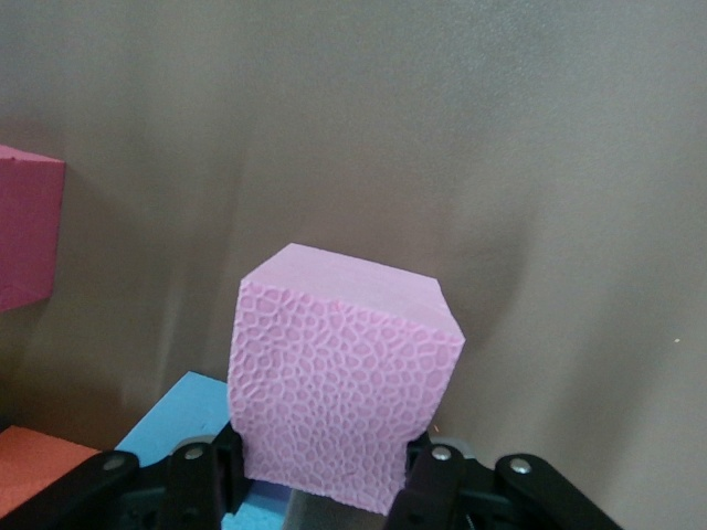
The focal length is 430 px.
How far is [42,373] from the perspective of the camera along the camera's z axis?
19.4 centimetres

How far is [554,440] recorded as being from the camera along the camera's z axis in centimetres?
18.3

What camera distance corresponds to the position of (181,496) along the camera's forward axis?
0.090m

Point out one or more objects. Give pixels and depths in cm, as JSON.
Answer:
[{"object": "blue block", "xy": [182, 426], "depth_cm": 14.9}, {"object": "pink block", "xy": [344, 381], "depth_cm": 11.7}]

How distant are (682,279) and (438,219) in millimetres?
98

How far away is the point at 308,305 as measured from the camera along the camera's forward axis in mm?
113

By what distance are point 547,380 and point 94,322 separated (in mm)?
196

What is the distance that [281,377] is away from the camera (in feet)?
0.386

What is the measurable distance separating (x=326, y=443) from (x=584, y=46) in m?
0.159

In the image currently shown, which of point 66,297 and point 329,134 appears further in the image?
point 66,297

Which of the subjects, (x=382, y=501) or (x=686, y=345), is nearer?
(x=382, y=501)

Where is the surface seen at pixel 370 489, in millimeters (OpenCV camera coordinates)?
(4, 65, 126)

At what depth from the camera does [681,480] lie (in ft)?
0.598

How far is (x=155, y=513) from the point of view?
104 millimetres

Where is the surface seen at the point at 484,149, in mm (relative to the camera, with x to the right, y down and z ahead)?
(48, -45, 160)

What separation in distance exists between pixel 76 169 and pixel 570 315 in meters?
0.209

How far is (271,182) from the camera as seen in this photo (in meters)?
0.169

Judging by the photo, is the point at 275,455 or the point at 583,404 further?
the point at 583,404
